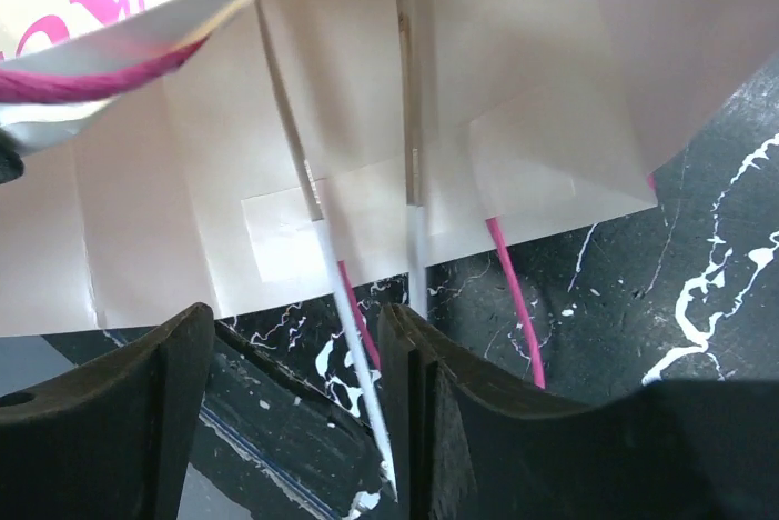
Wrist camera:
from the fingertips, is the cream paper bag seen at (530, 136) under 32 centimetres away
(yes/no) yes
